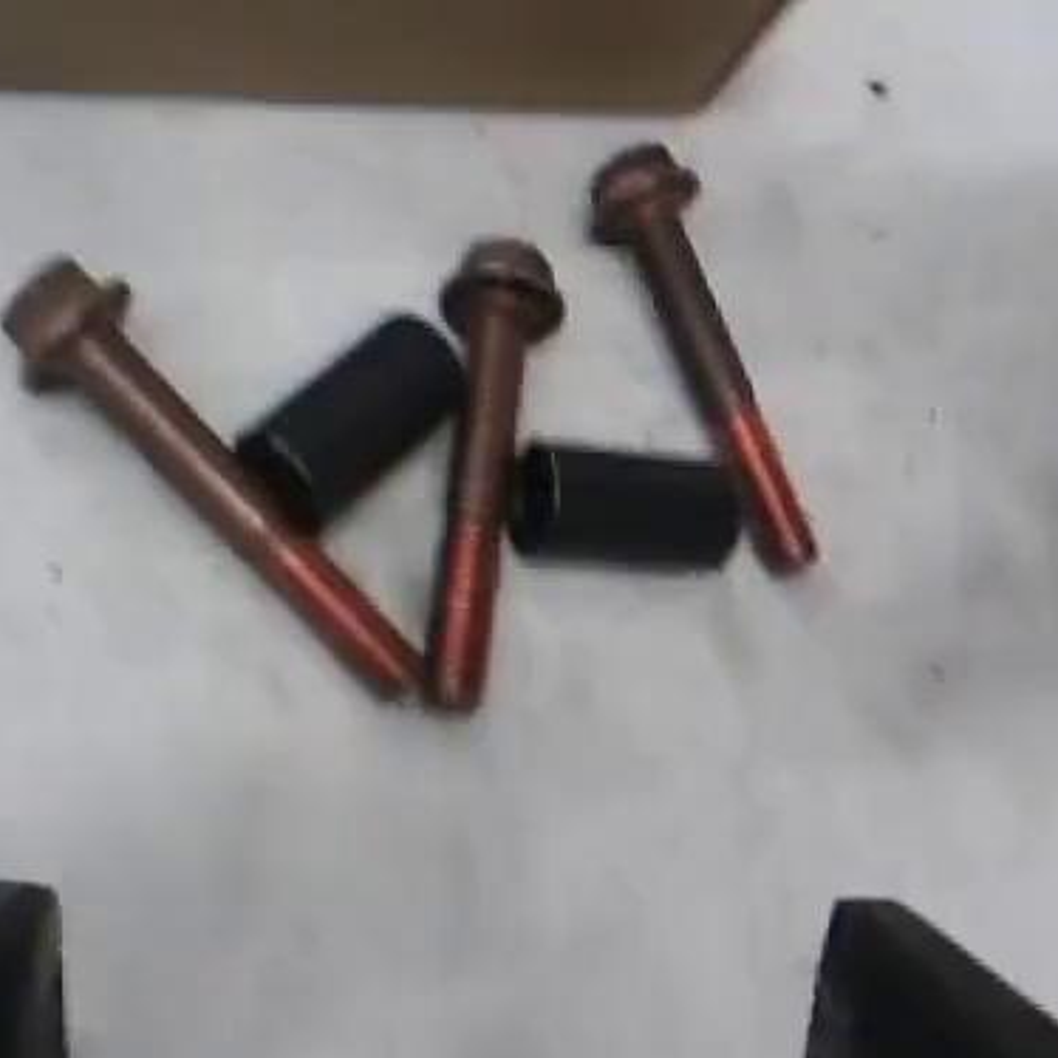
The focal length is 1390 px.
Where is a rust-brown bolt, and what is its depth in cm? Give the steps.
Pixel: (502, 304)
Edge pixels: (489, 664), (506, 240)
Size in pixels = sqrt((506 - 489)^2 + (664 - 240)^2) = 424 px
Physical size: about 6.8 cm
Distance from the camera = focal length * physical size / size in pixels = 1390 * 6.8 / 424 = 22.3 cm
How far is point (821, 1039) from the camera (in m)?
0.118
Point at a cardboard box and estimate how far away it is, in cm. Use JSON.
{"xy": [496, 55], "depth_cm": 23.1}
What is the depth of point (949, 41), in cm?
30.5
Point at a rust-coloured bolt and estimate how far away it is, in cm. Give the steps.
Pixel: (63, 318)
Edge pixels: (26, 285), (418, 677)
Size in pixels = sqrt((418 - 26)^2 + (677 - 285)^2) = 554 px
Physical size: about 7.5 cm
Distance from the camera = focal length * physical size / size in pixels = 1390 * 7.5 / 554 = 18.8 cm
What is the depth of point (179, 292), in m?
0.214
